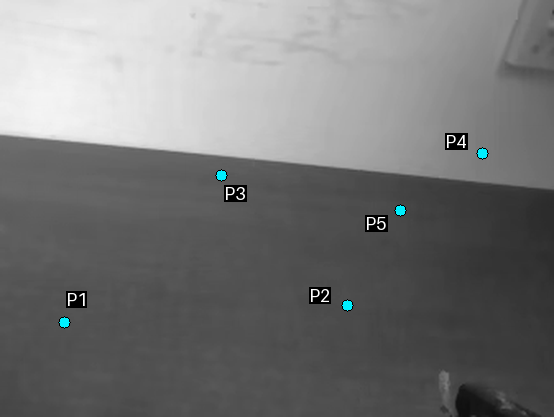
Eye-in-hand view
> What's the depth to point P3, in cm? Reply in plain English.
The estimated depth of point P3 from the camera is 58.6 cm.
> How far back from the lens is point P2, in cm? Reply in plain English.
Point P2 is at a depth of 41.8 cm.
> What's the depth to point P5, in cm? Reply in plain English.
As far as I can tell, point P5 is 58.3 cm from the camera.
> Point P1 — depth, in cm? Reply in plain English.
The range from the camera to point P1 is 34.1 cm.
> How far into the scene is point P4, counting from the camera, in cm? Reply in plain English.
Point P4 has a depth from the camera of 66.8 cm.
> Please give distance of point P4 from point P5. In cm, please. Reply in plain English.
As the crow flies, point P4 to point P5 is 15.5 cm.
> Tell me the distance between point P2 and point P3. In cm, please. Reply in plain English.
The estimated distance from point P3 to point P2 is 23.1 cm.
